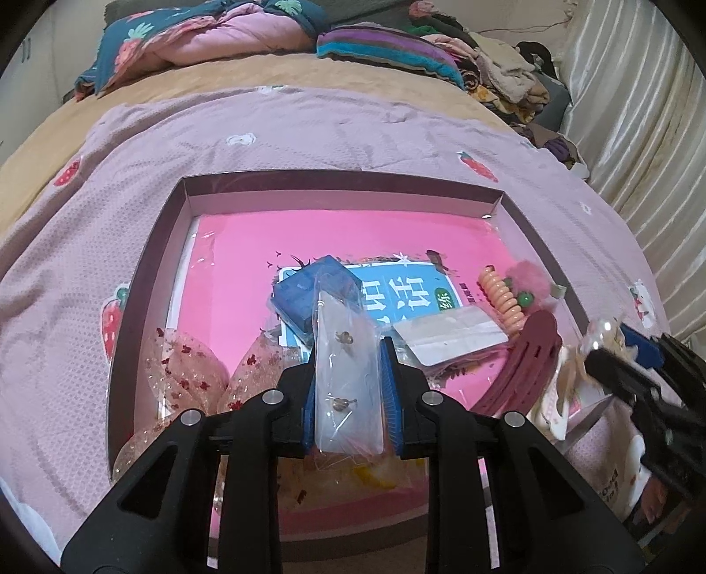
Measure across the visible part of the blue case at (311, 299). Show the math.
Actual size ≈ 4.7 cm
Edges: (283, 321), (351, 271)
Size in pixels = √((351 − 283)² + (321 − 271)²) = 84 px
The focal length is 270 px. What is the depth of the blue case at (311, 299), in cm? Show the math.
Depth = focal length × actual size / size in pixels = 270 × 4.7 / 84 = 15.1 cm
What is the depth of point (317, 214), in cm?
21.7
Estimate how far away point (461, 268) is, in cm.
21.1
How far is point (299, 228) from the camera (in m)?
0.205
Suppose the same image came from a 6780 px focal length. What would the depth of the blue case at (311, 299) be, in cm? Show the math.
Depth = focal length × actual size / size in pixels = 6780 × 4.7 / 84 = 379.4 cm
